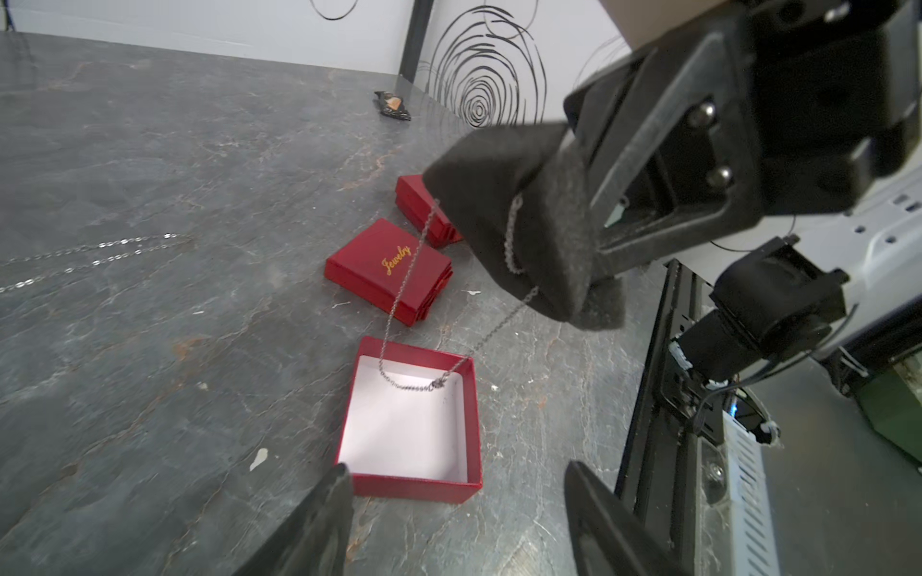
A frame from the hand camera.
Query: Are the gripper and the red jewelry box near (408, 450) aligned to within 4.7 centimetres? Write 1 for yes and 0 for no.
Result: 0
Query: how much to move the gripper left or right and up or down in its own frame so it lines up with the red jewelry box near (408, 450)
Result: left 3.2 centimetres, then down 9.2 centimetres
